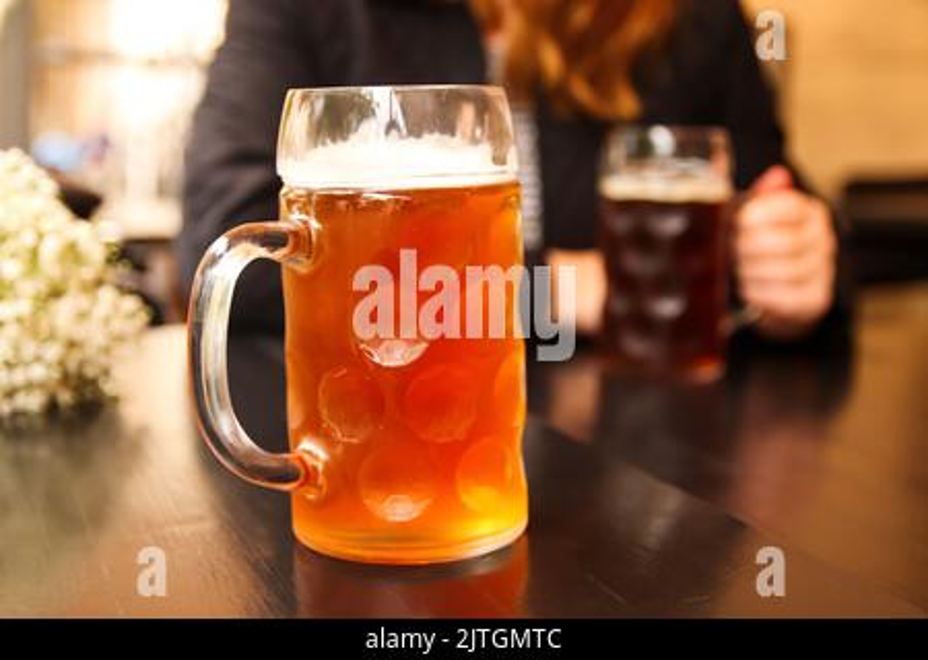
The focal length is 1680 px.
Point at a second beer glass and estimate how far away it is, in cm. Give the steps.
Location: (667, 250)
Opposite edges: (665, 126), (669, 378)
Size in pixels = sqrt((669 - 665)^2 + (378 - 126)^2) = 252 px
Real size: about 15.8 cm
Depth = focal length * real size / size in pixels = 1680 * 15.8 / 252 = 105.3 cm
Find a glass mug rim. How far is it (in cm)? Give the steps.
Location: (396, 139)
Opposite edges: (277, 139), (514, 139)
Size in pixels = 514 - 277 = 237 px
Real size: about 8.6 cm
Depth = focal length * real size / size in pixels = 1680 * 8.6 / 237 = 61.0 cm
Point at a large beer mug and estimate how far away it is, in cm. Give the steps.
Location: (384, 326)
Opposite edges: (384, 87), (384, 562)
Size in pixels = 562 - 87 = 475 px
Real size: about 17.0 cm
Depth = focal length * real size / size in pixels = 1680 * 17.0 / 475 = 60.1 cm
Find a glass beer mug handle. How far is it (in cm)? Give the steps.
Location: (215, 353)
Opposite edges: (232, 229), (250, 481)
Size in pixels = sqrt((250 - 232)^2 + (481 - 229)^2) = 253 px
Real size: about 8.9 cm
Depth = focal length * real size / size in pixels = 1680 * 8.9 / 253 = 59.1 cm
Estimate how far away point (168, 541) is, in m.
0.62
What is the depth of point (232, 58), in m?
1.18
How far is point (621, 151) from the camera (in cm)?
105.1
